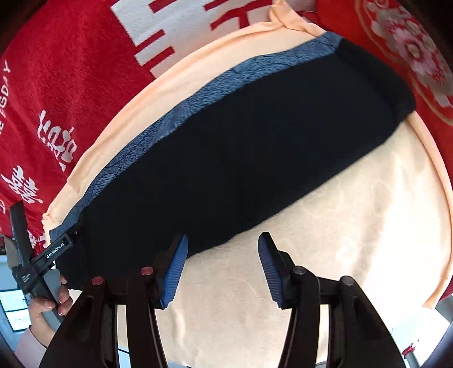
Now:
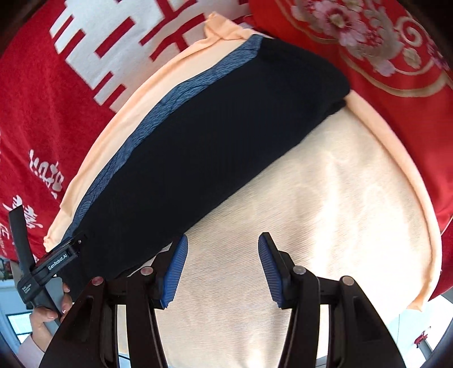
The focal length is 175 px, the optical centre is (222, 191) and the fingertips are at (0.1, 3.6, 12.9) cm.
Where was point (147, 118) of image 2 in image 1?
[213, 83]
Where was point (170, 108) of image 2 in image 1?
[247, 78]
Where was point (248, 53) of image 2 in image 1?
[325, 48]
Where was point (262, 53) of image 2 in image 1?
[339, 52]
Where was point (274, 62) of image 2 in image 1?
[353, 63]
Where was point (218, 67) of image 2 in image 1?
[298, 51]
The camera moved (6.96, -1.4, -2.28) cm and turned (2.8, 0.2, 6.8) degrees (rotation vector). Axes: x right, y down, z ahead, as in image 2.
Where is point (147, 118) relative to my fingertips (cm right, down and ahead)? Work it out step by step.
Match in image 1: (213, 83)
Lens distortion: too large to triangulate
Depth ≈ 18.8 cm
Right of the camera ≈ -9.3 cm
Down from the camera ≈ -9.1 cm
From the fingertips = (right, down, depth) - fingertips = (-9.3, -9.1, 18.8) - (0.1, 3.6, 12.9) = (-9.4, -12.7, 5.9) cm
Between the fingers? no
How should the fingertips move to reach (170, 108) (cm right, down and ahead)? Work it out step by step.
Match in image 1: (247, 78)
Lens distortion: too large to triangulate
Depth ≈ 17.8 cm
Right of the camera ≈ -6.0 cm
Down from the camera ≈ -9.6 cm
From the fingertips = (right, down, depth) - fingertips = (-6.0, -9.6, 17.8) - (0.1, 3.6, 12.9) = (-6.1, -13.2, 4.9) cm
Between the fingers? no
